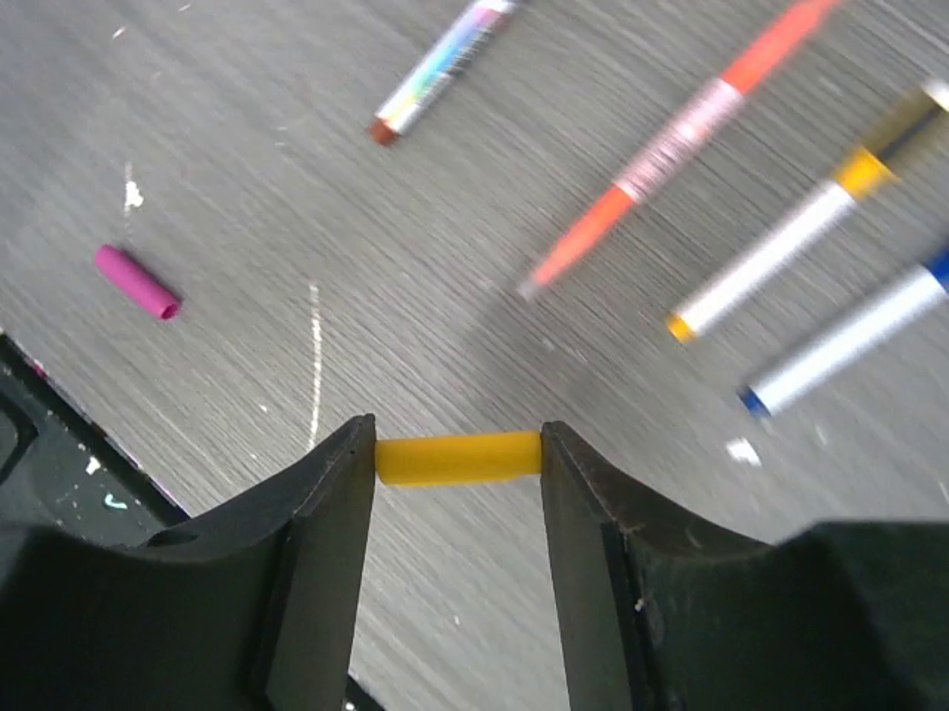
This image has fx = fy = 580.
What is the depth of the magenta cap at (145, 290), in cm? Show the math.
Actual size ~ 4.5 cm
Edge pixels: (99, 249), (174, 316)
Apparent size = sqrt((174 - 99)**2 + (316 - 249)**2) = 101 px
Depth = focal length * actual size / apparent size = 580 * 4.5 / 101 = 25.8 cm
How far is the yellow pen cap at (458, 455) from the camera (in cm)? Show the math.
Actual size ~ 1.2 cm
Edge pixels: (457, 436), (460, 485)
Apparent size = sqrt((460 - 457)**2 + (485 - 436)**2) = 49 px
Depth = focal length * actual size / apparent size = 580 * 1.2 / 49 = 14.2 cm
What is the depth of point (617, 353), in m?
0.222
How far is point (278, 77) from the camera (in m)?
0.239
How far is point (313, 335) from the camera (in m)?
0.248
